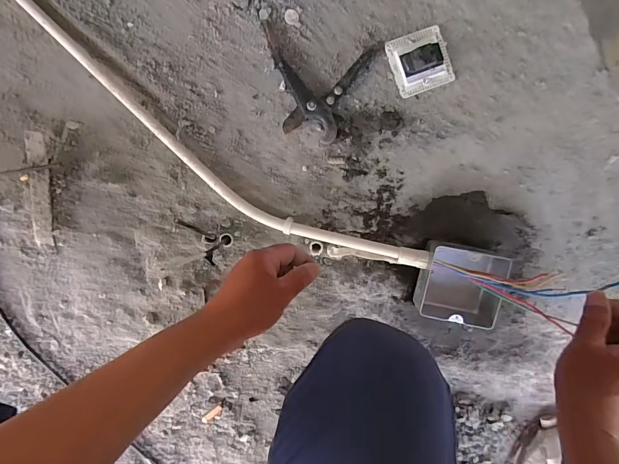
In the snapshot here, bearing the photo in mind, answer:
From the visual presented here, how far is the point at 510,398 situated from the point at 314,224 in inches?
15.90

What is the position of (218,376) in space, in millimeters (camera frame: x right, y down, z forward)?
(-139, 220, 553)

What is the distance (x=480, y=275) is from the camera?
1.568ft

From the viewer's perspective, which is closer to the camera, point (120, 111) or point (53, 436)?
point (53, 436)

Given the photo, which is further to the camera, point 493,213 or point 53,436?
point 493,213

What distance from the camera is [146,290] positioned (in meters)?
0.537

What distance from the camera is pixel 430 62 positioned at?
1.627 ft

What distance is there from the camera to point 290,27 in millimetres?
517

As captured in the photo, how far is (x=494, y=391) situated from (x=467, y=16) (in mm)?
557

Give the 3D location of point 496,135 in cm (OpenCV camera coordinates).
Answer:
(27.1, -13.9, 52.3)

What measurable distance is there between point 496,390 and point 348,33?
575 mm

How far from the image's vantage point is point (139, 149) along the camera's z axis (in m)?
0.524

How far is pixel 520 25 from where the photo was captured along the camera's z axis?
51.7 centimetres

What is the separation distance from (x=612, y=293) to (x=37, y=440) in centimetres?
68.4

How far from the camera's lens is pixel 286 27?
0.516 meters

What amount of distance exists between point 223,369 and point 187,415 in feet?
0.305

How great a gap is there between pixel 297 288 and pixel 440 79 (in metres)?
0.370

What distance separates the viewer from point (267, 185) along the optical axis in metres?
0.530

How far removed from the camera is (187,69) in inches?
20.42

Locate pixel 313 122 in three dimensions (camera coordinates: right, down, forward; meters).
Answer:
(0.006, -0.160, 0.527)

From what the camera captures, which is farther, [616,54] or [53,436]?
[616,54]
